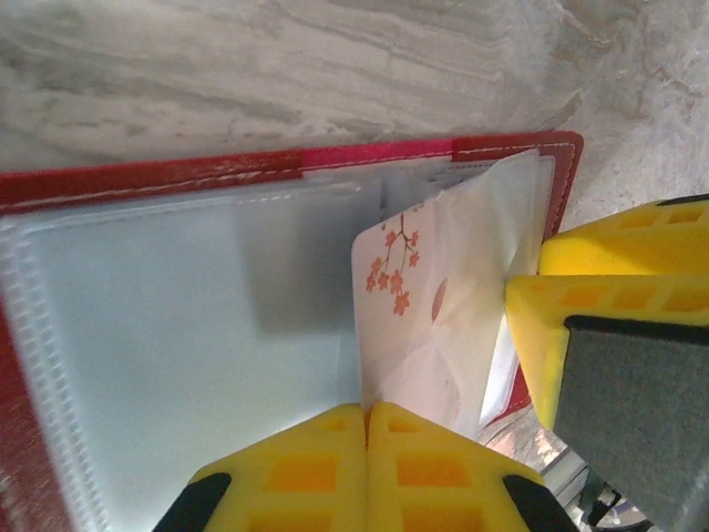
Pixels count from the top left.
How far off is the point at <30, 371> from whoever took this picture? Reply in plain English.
Measured from the camera, the point at <30, 371> is 6.7 centimeters away.
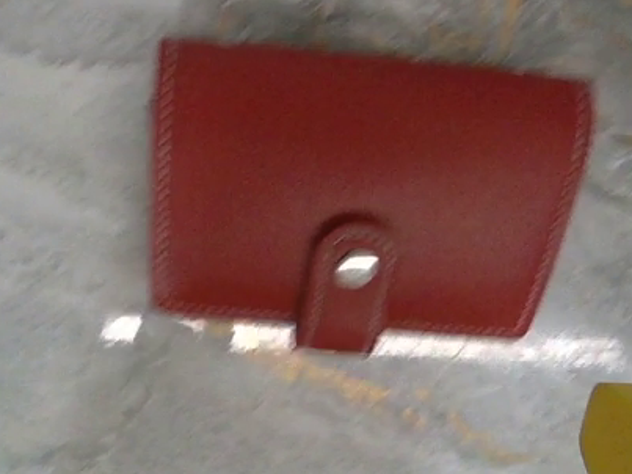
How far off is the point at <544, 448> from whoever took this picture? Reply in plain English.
Measured from the camera, the point at <544, 448> is 21.1 centimeters away.
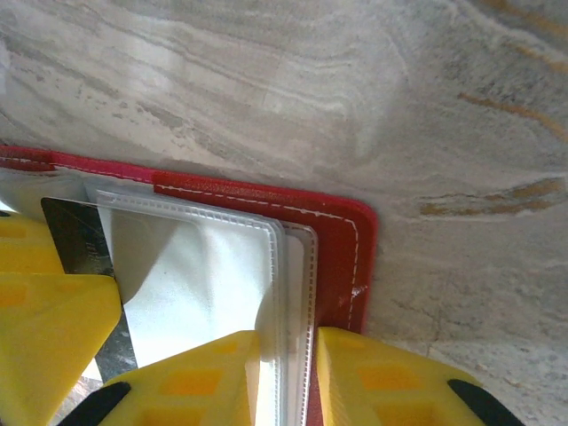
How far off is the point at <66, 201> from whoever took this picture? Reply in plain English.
Measured from the camera, the point at <66, 201> is 9.8 centimeters away.
